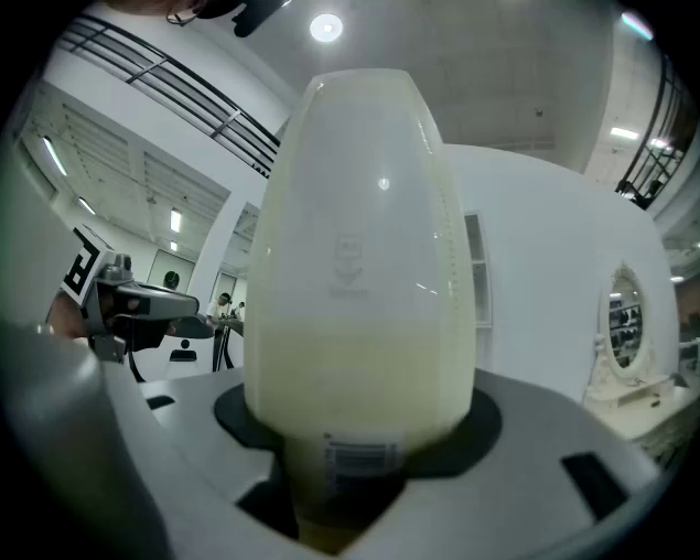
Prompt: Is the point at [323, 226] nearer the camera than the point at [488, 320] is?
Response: yes

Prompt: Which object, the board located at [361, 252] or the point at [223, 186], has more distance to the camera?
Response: The farther one is the point at [223, 186].

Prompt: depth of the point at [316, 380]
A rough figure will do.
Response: 2 inches, roughly.

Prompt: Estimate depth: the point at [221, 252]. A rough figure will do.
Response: Estimated at 57 inches.

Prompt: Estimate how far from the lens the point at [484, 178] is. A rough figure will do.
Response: Somewhere near 38 inches.

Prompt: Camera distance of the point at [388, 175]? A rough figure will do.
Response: Roughly 2 inches.

